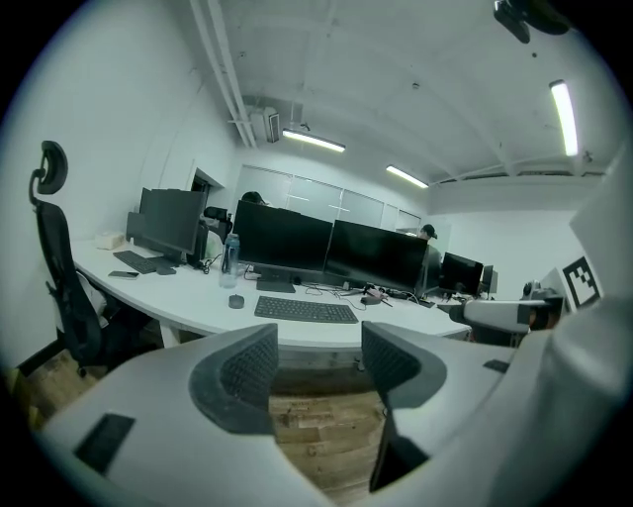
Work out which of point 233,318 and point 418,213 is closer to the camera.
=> Point 233,318
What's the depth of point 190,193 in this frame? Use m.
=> 0.616 m
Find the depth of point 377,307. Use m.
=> 0.817 m
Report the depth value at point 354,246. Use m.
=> 0.921 m
